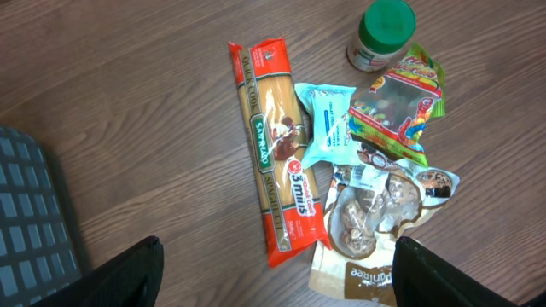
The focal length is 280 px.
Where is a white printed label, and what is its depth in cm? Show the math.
Pixel: (368, 178)
Opposite edges: (352, 173), (386, 181)
Span in the image = √((386 − 352)² + (181 − 173)²) = 35 px
Physical span ≈ 4.5 cm
Depth = focal length × physical span ÷ span in the image = 280 × 4.5 ÷ 35 = 36.0 cm
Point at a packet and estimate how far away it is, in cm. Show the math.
Pixel: (391, 112)
Opposite edges: (370, 88), (443, 113)
Span in the image = √((443 − 370)² + (113 − 88)²) = 77 px
Physical span ≈ 9.8 cm
Depth = focal length × physical span ÷ span in the image = 280 × 9.8 ÷ 77 = 35.6 cm
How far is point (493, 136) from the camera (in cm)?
41.1
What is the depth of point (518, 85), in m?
0.422
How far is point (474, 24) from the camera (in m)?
0.435
